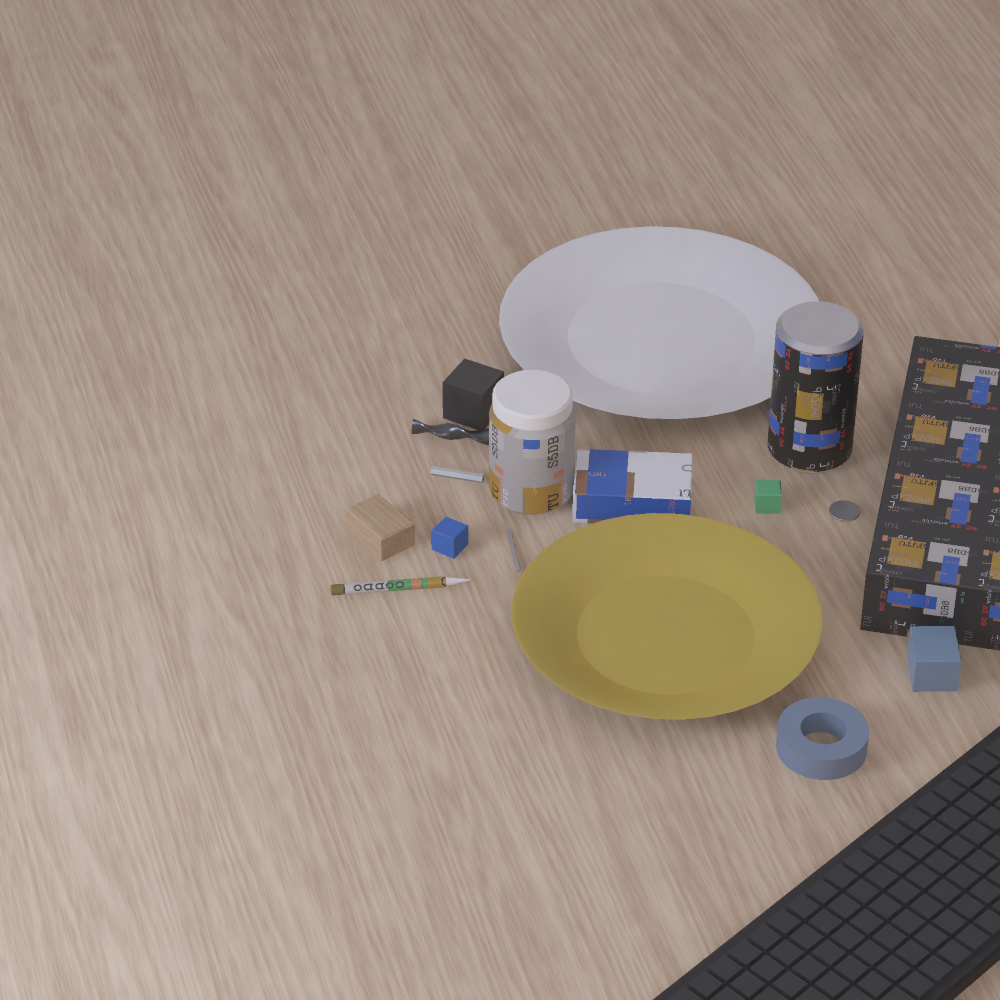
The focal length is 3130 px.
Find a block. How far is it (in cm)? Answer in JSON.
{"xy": [933, 659], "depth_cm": 220.4}
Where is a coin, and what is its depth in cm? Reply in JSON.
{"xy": [844, 511], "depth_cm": 237.4}
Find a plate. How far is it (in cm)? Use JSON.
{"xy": [653, 320], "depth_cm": 255.9}
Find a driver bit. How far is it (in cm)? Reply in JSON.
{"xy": [513, 550], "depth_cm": 233.4}
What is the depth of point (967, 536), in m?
2.268
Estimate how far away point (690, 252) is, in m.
2.615
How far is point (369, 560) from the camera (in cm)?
233.1
